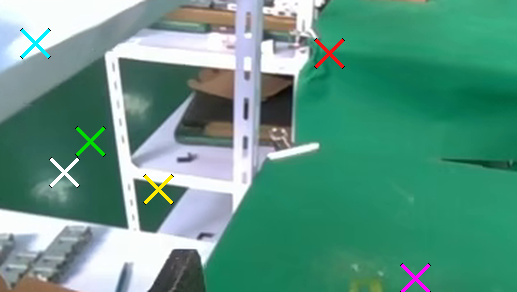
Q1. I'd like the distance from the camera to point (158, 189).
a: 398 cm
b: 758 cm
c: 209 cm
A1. c: 209 cm

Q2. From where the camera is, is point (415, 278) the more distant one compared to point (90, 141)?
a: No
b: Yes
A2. a: No

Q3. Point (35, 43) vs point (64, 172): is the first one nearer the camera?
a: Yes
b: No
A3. a: Yes

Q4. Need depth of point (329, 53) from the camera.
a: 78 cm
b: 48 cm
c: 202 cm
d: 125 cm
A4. d: 125 cm

